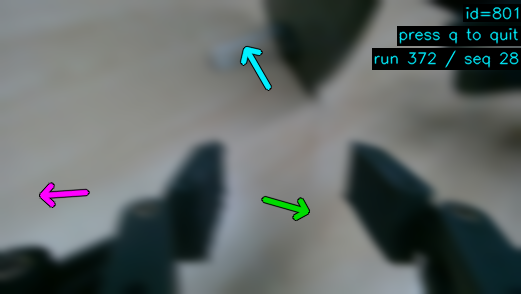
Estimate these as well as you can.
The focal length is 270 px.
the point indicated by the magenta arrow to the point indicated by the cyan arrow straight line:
19.5cm
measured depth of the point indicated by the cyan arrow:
25.6cm
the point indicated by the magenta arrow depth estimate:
14.3cm
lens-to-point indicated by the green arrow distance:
15.4cm
